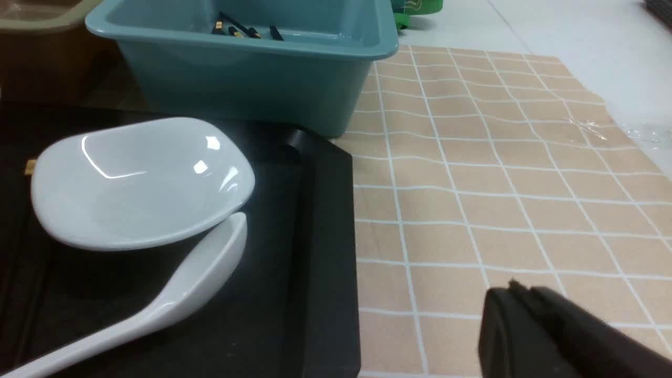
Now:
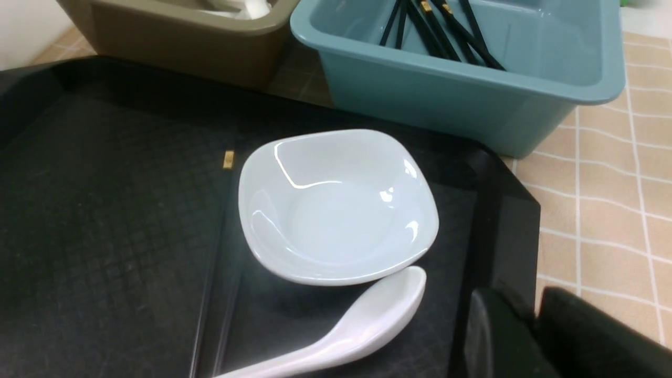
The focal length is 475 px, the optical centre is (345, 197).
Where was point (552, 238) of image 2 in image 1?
[372, 191]
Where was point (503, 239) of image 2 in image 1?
[323, 185]
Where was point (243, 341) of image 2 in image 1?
[51, 330]
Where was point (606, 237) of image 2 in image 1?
[418, 183]
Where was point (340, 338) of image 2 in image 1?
[167, 300]
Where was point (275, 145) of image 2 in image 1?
[81, 138]
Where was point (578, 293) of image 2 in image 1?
[401, 227]
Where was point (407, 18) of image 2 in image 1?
hidden
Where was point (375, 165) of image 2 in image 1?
[192, 148]
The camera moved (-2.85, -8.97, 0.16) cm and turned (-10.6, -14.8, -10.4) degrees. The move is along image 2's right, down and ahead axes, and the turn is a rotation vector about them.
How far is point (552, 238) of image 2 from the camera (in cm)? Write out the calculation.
In image 1: (372, 191)
Lens distortion: small
With the camera's turn undone = (372, 191) rotated by (10.6, 14.8, 10.4) degrees = (510, 116)
Shift in y = 116 − 238 = -122 px
Pixels from centre = 116 − 197 = -81 px
Depth = (focal length × move down − pixels from centre × move ahead) ÷ shift = (475 × (-8.97) − (-81) × 0.16) ÷ (-122) = (-4260.75 − (-12.96)) ÷ (-122) = -4247.79 ÷ (-122) = 34.8 cm
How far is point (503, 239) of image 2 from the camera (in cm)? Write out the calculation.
In image 1: (323, 185)
Lens distortion: small
With the camera's turn undone = (323, 185) rotated by (10.6, 14.8, 10.4) degrees = (459, 102)
Shift in y = 102 − 239 = -137 px
Pixels from centre = 102 − 197 = -95 px
Depth = (focal length × move down − pixels from centre × move ahead) ÷ shift = (475 × (-8.97) − (-95) × 0.16) ÷ (-137) = (-4260.75 − (-15.2)) ÷ (-137) = -4245.55 ÷ (-137) = 31.0 cm
